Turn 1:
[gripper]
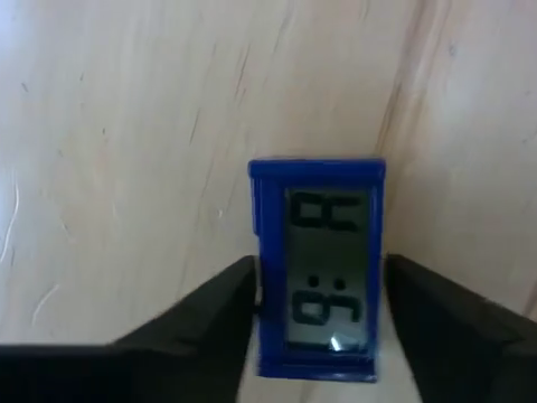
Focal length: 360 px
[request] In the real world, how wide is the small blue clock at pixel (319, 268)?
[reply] About 0.031 m.
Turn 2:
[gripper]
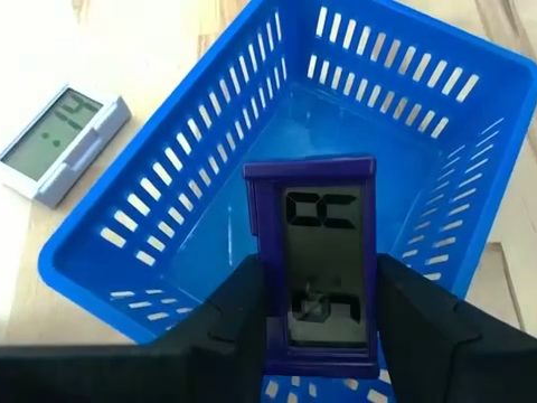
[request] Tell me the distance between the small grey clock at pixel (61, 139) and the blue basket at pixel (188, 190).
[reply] About 0.069 m.
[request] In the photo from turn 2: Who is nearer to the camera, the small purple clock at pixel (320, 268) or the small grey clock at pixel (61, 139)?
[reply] The small purple clock.
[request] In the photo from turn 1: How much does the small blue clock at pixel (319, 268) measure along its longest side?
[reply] About 0.057 m.
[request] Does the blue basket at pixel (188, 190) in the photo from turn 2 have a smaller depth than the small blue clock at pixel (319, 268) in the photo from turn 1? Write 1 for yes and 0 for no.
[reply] 0
